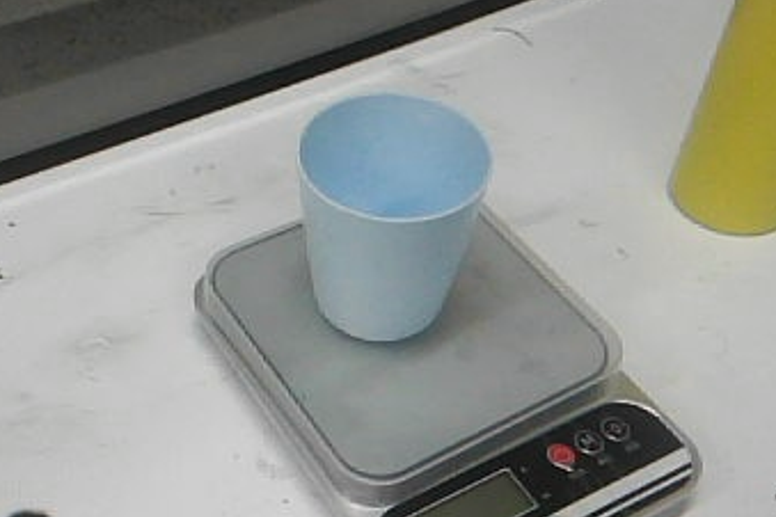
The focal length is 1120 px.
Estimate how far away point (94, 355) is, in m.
0.51
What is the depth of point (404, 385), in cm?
45.8
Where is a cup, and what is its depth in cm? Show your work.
Position in the image: (392, 165)
Endpoints: (396, 94), (396, 339)
Span in the image = 339 - 94 = 245 px
Actual span: about 9.9 cm
Distance = focal length * actual span / span in the image = 1120 * 9.9 / 245 = 45.3 cm
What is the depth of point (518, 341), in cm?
47.7
